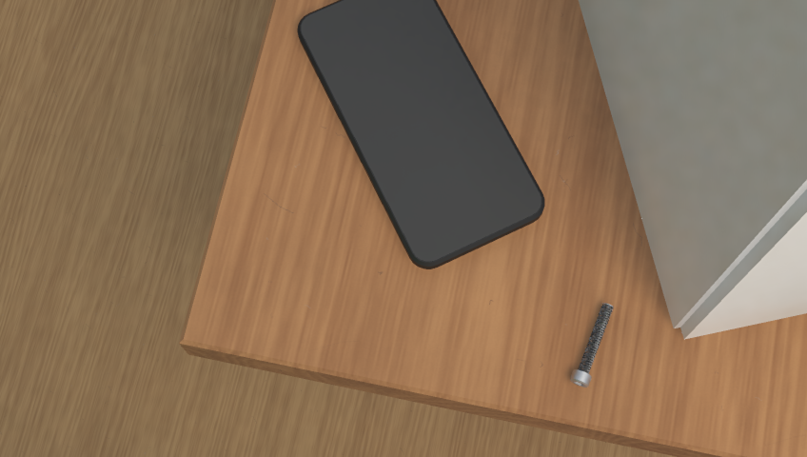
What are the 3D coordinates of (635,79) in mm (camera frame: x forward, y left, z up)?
(553, -107, 69)

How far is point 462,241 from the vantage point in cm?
58.1

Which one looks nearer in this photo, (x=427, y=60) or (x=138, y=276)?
(x=427, y=60)

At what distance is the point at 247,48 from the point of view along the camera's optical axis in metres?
1.390

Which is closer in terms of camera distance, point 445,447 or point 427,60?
point 427,60

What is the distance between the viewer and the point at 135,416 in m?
1.258

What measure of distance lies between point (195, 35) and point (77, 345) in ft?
1.258

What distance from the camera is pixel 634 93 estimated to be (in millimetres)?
559

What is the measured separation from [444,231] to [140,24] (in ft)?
3.001

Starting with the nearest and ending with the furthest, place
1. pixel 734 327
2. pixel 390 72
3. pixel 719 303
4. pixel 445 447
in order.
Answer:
pixel 719 303 → pixel 734 327 → pixel 390 72 → pixel 445 447

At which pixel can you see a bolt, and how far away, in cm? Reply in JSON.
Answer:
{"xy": [592, 347], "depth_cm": 56.5}

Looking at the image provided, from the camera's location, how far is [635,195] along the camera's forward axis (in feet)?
1.954

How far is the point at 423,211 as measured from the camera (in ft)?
1.921

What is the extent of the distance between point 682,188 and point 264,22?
0.958m

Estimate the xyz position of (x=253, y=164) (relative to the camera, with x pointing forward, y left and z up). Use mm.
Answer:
(603, 76, 32)

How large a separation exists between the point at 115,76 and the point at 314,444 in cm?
48.5

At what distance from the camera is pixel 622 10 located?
55.0 centimetres

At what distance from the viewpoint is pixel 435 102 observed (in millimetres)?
604
